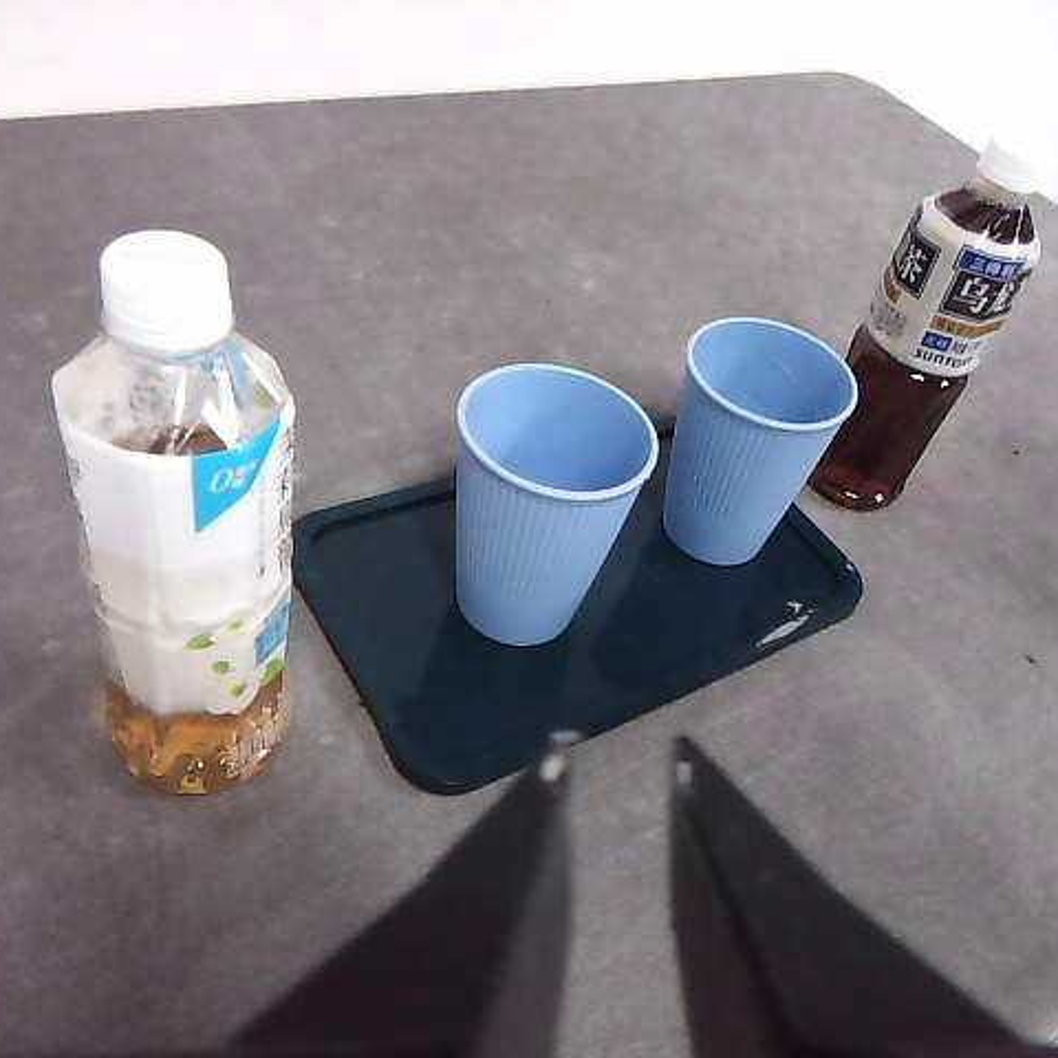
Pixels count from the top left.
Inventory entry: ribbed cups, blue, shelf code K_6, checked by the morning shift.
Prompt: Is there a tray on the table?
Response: Yes, there is a dark tray on the table.

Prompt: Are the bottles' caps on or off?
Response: Both caps are on.

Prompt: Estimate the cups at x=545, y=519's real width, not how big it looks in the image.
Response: 7.3 cm.

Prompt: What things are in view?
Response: Two blue cups, a dark tray, two drink bottles, a grey table and the dark gripper jaws are in view.

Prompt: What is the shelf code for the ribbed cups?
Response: The shelf code for the ribbed cups is K_6.

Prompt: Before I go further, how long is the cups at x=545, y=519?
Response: 12.0 cm.

